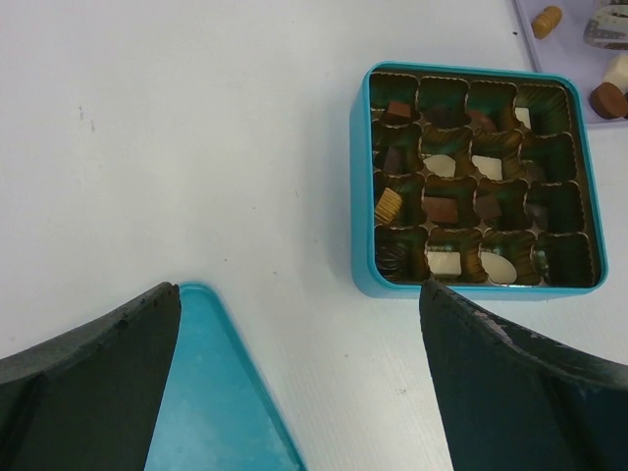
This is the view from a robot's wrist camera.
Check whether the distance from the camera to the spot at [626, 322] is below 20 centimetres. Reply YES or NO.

NO

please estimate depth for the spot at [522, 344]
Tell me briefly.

Approximately 8.9 centimetres.

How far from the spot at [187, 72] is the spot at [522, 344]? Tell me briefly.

Roughly 37.2 centimetres in a straight line.

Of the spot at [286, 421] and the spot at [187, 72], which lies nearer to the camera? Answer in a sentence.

The closer one is the spot at [286, 421].

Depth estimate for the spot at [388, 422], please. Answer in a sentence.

It's 32.7 centimetres away.

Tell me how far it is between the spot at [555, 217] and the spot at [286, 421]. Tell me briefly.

Looks like 27.2 centimetres.

